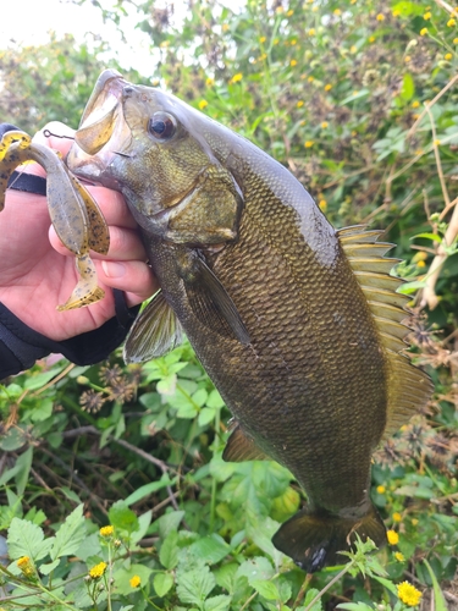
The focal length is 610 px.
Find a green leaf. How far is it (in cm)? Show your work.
Location: (70, 534)
Opposite edges: (55, 559), (82, 505)
Apparent size = √((82 - 55)² + (559 - 505)²) = 60 px
Physical size ≈ 5.0 cm
Depth = focal length × physical size / apparent size = 610 × 5.0 / 60 = 50.8 cm
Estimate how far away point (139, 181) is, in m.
0.494
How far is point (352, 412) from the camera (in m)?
0.540
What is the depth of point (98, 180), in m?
0.496
